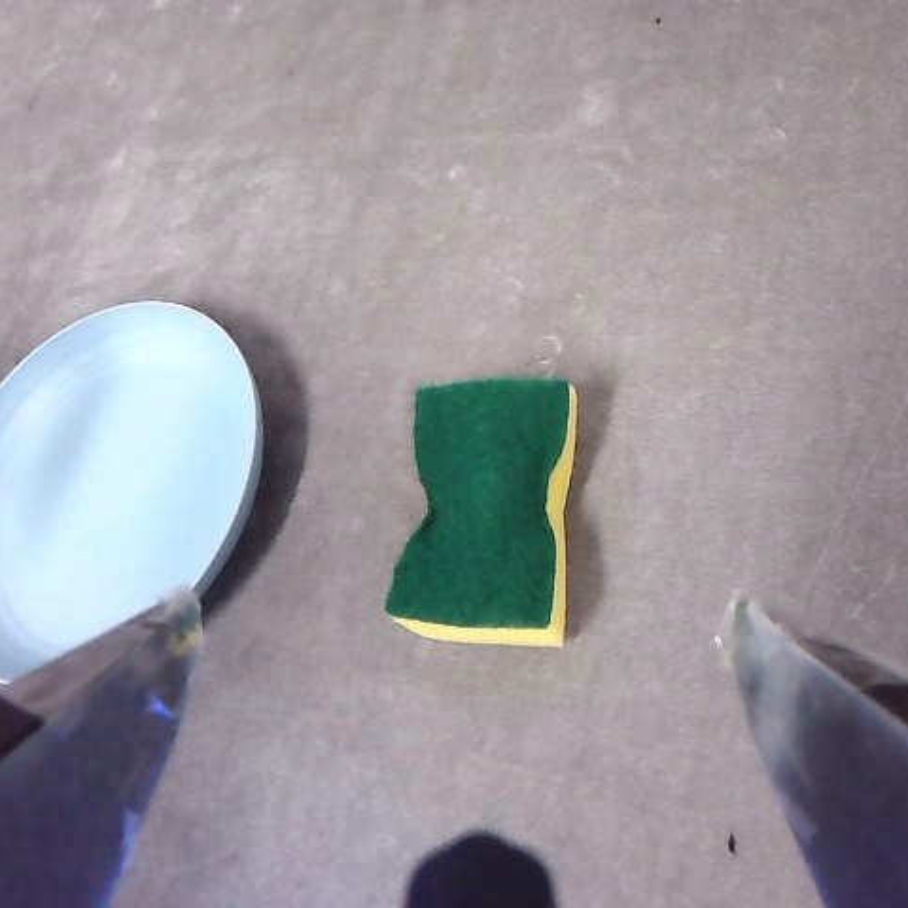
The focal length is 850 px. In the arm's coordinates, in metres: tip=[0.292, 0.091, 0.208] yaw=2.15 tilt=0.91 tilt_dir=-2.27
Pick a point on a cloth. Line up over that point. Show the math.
Cloth: pixel (483, 511)
Where the gripper would land: (656, 778)
Offset right in the picture: about -0.051 m
Offset up in the picture: about 0.092 m
Picture right, in the arm's axes = (cos(yaw), sin(yaw)) = (cos(2.15), sin(2.15)) = (-0.547, 0.837)
Picture up, in the arm's axes = (-sin(yaw), cos(yaw)) = (-0.837, -0.547)
Move = offset right * picture right + offset up * picture up = -0.051 * (-0.547, 0.837) + 0.092 * (-0.837, -0.547) = (-0.049, -0.093) m
Goal = tip + move = (0.292, 0.091) + (-0.049, -0.093) = (0.243, -0.002) m
Length of the move = sqrt((-0.049)^2 + (-0.093)^2) = 0.105 m
Lined up before the move (within 0.02 m)? 0.105 >= 0.02, so no
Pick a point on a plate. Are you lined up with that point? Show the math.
Plate: pixel (93, 483)
Where the gripper would land: (656, 778)
Offset right in the picture: about -0.271 m
Offset up in the picture: about 0.151 m
Picture right, in the arm's axes = (cos(yaw), sin(yaw)) = (cos(2.15), sin(2.15)) = (-0.547, 0.837)
Picture up, in the arm's axes = (-sin(yaw), cos(yaw)) = (-0.837, -0.547)
Move = offset right * picture right + offset up * picture up = -0.271 * (-0.547, 0.837) + 0.151 * (-0.837, -0.547) = (0.022, -0.309) m
Goal = tip + move = (0.292, 0.091) + (0.022, -0.309) = (0.314, -0.218) m
Length of the move = sqrt(0.022^2 + (-0.309)^2) = 0.310 m
Lined up (within 0.02 m)? 0.310 >= 0.02, so no
